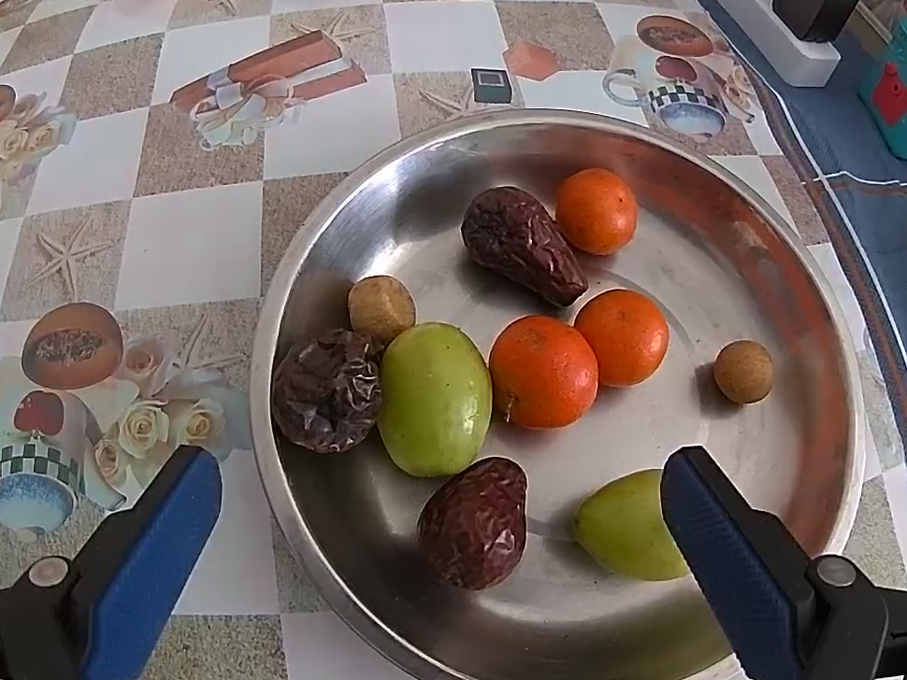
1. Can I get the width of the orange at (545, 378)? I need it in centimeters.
I'd say 3.4 cm.
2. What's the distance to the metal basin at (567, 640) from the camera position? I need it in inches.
6.3 in or so.
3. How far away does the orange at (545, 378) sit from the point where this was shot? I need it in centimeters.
It's 17.6 cm away.
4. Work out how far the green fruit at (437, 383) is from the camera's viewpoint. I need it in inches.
Somewhere near 6.7 in.
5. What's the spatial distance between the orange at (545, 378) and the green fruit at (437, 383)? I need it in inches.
About 1.3 in, straight-line.
